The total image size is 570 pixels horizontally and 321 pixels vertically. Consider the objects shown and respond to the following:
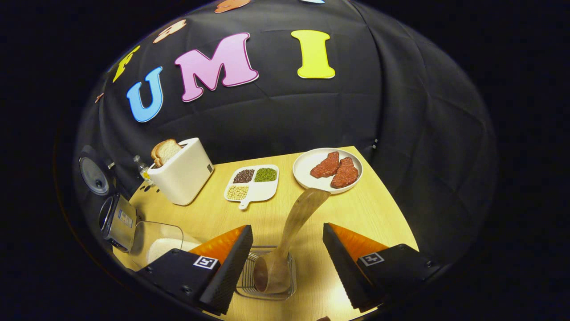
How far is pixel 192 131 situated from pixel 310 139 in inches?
21.65

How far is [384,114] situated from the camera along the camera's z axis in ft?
1.762

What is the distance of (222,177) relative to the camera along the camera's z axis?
1.551ft

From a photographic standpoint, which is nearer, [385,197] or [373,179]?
[385,197]

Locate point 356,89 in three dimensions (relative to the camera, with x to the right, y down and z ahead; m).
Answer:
(0.316, -0.377, 0.489)

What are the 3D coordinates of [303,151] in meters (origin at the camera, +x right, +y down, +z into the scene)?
(0.086, -0.068, 0.665)

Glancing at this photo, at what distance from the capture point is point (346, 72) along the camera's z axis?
44.2 cm

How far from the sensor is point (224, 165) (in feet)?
1.792

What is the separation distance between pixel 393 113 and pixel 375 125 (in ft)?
0.456

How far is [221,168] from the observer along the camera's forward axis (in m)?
0.529

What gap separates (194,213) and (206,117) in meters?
0.435

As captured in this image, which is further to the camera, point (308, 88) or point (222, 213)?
point (308, 88)

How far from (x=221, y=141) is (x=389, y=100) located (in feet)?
2.691

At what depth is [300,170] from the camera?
41.8 cm

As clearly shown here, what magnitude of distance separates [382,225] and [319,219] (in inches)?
5.69

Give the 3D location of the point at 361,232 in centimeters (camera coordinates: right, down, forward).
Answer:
(15.4, 15.6, 22.5)

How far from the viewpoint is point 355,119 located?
1.906 feet

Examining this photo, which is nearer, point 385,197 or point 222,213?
point 385,197

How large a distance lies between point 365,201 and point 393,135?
0.484 meters

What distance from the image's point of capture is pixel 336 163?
39.2 cm

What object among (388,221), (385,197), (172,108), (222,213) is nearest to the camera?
(388,221)

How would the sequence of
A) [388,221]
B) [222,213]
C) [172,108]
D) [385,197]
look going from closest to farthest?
1. [388,221]
2. [385,197]
3. [222,213]
4. [172,108]

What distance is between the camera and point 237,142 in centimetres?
60.3
